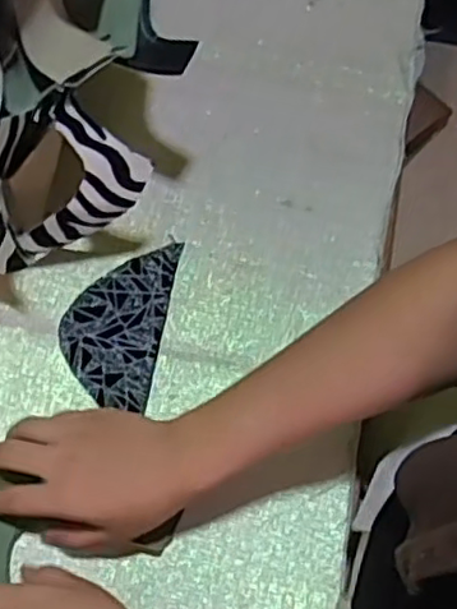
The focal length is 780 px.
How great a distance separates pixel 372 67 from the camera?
25.88 inches

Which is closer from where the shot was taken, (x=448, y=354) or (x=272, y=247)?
(x=448, y=354)

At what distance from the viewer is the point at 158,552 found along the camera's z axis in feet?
1.68

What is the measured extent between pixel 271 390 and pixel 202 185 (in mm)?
212

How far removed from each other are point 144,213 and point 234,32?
0.18m

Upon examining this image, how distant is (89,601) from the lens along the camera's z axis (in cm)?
44.3

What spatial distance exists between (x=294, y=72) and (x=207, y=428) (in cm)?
33.0

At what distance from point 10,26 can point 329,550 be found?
388 mm

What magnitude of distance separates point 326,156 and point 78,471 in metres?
0.32

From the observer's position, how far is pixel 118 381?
544mm

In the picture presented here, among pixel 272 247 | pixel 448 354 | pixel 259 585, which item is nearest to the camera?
pixel 448 354

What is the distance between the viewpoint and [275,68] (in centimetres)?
65.2

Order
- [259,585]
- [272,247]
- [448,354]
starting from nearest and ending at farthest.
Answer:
[448,354]
[259,585]
[272,247]

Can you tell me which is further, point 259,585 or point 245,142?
point 245,142

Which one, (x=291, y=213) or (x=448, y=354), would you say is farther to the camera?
(x=291, y=213)

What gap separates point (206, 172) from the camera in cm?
61.0

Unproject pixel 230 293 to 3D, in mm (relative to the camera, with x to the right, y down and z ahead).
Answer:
(0, -8, 582)

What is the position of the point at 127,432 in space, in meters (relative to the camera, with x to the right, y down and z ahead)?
(-0.062, 0.078, 0.472)

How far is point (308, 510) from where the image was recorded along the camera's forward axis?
1.759 feet

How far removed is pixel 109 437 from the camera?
1.534 ft

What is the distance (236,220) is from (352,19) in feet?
0.69

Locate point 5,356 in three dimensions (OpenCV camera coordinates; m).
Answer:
(-0.158, 0.037, 0.543)

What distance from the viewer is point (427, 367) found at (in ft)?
1.40
